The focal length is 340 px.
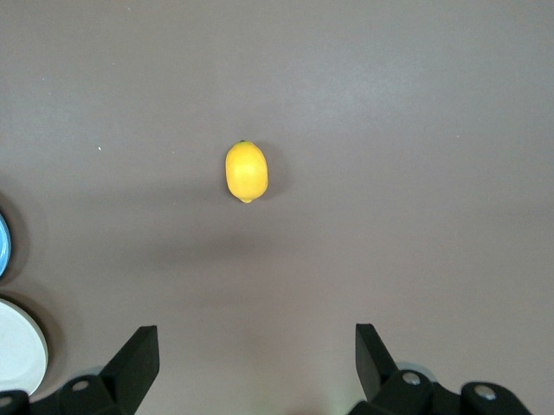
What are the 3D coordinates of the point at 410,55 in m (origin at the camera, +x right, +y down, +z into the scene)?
(0.196, -0.228, 0.495)

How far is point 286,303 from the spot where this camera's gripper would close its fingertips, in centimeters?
44.2

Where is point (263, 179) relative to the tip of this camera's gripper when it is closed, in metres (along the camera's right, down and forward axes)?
(-0.012, -0.103, 0.329)

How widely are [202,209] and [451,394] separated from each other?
490mm

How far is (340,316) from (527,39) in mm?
520

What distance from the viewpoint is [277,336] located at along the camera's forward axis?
1.991 feet

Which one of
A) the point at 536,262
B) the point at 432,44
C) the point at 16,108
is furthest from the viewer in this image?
the point at 536,262

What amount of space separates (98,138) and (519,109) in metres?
0.660

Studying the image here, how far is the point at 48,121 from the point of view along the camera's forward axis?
53.0 cm

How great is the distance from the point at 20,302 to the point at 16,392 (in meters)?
0.646

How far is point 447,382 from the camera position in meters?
0.620

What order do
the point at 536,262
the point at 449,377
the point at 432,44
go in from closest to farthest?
the point at 432,44, the point at 536,262, the point at 449,377

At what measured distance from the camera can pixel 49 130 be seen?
1.746 feet

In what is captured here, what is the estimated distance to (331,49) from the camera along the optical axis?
19.52 inches

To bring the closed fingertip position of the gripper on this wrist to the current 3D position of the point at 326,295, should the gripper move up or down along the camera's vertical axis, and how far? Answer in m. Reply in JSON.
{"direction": "down", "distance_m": 0.092}

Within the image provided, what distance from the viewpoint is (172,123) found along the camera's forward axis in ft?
1.725

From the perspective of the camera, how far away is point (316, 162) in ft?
1.753

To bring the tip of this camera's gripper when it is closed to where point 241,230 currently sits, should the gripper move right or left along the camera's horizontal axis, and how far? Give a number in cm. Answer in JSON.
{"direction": "left", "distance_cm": 5.3}

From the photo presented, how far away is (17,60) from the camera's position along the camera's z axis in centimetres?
51.0

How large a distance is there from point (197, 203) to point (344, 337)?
0.354 meters

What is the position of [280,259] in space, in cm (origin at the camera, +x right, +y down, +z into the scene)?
(0.3, 8.7, 57.3)

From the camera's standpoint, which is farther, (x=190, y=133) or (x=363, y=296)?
(x=363, y=296)

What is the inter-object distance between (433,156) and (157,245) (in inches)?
18.76

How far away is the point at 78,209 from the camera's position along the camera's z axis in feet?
1.842

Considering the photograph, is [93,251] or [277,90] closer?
[277,90]

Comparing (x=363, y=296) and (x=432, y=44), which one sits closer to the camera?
(x=432, y=44)

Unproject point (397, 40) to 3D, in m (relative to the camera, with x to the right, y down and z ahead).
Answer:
(0.175, -0.249, 0.490)
